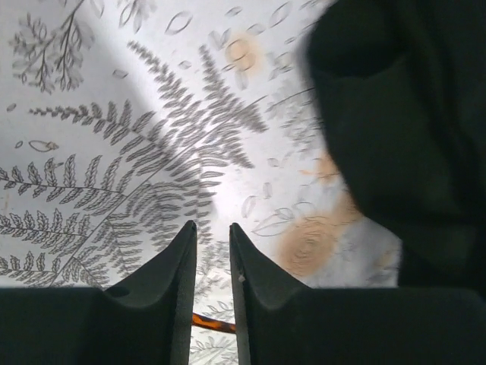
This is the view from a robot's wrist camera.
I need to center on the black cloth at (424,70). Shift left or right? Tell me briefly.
Compared with the jaws, the black cloth at (424,70) is off to the right.
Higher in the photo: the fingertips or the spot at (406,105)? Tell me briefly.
In the photo, the spot at (406,105) appears higher than the fingertips.
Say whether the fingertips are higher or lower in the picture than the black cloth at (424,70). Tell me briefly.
The fingertips are lower in the picture.
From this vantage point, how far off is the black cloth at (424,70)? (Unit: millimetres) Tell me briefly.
From the viewpoint of this photo, the black cloth at (424,70) is 161 mm away.
